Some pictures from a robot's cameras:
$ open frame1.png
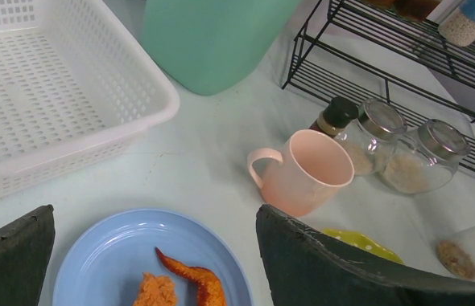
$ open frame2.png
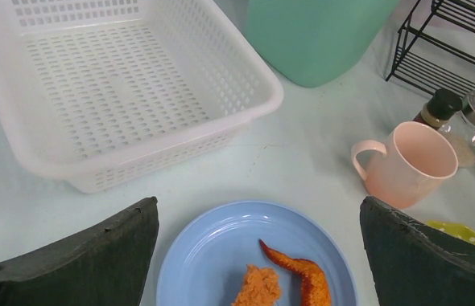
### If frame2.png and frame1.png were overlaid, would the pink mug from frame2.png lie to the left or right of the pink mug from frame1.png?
right

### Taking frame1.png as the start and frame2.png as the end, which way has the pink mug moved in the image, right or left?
right

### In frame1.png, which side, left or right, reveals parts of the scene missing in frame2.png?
right

